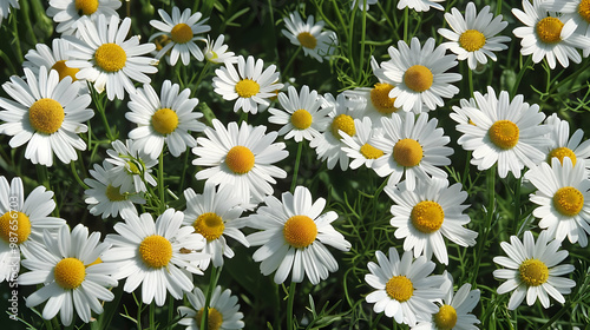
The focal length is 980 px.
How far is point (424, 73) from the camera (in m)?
0.460
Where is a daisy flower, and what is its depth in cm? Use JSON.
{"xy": [156, 255], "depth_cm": 39.9}
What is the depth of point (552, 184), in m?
0.432
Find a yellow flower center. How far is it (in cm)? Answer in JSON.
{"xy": [46, 116], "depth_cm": 42.3}
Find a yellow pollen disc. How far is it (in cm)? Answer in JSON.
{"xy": [300, 231], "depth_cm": 41.0}
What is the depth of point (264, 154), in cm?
43.9
